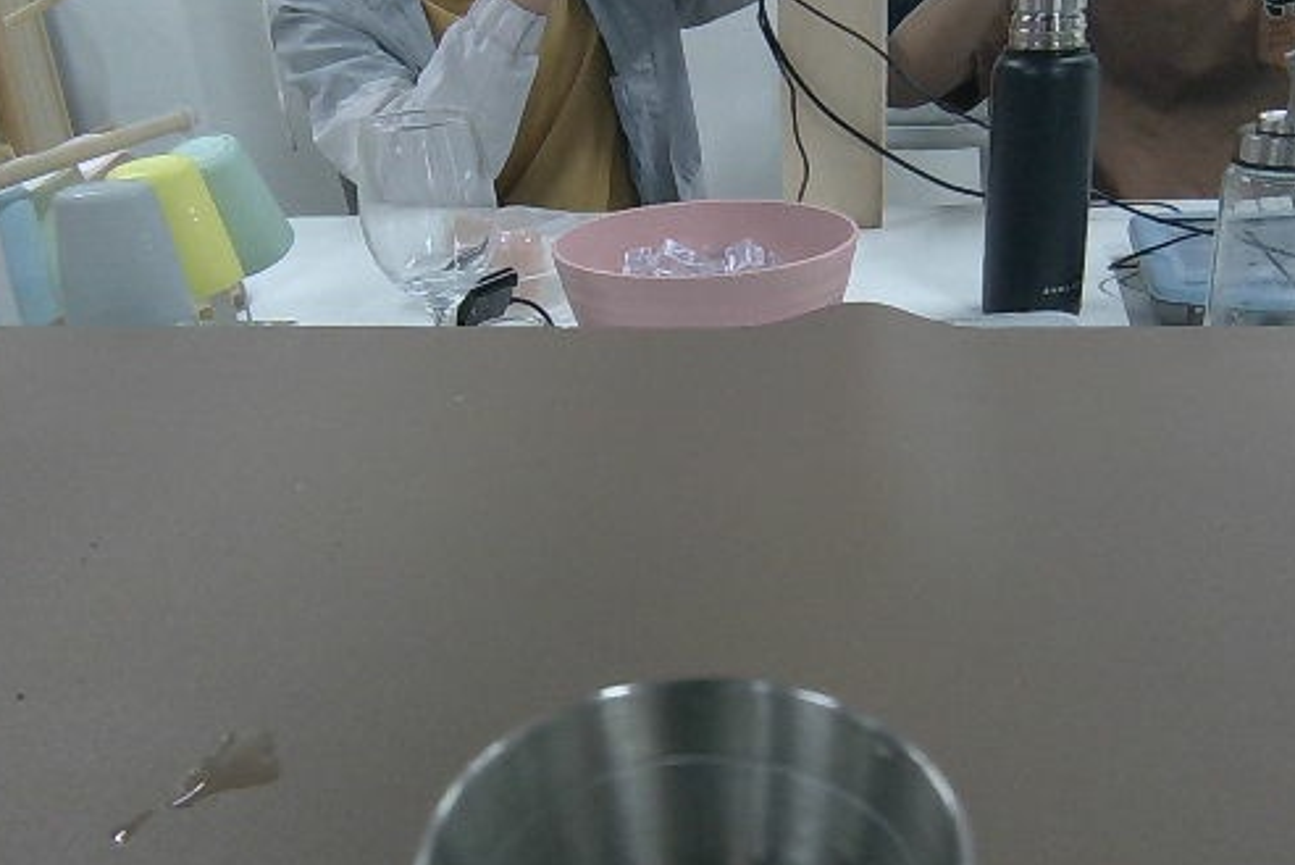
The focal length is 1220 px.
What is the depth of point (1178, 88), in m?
1.420
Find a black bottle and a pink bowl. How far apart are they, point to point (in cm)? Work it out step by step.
Black bottle: pixel (1049, 69), depth ≈ 80.5 cm
Pink bowl: pixel (768, 293), depth ≈ 69.5 cm
Offset in the image plane ≈ 25.2 cm
Depth offset = 80.5 - 69.5 = 11.0 cm
Total distance = √(offset in the image plane² + depth offset²) = √(25.2² + 11.0²) = 27.5 cm
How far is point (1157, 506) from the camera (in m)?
0.399
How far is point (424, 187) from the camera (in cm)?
66.2
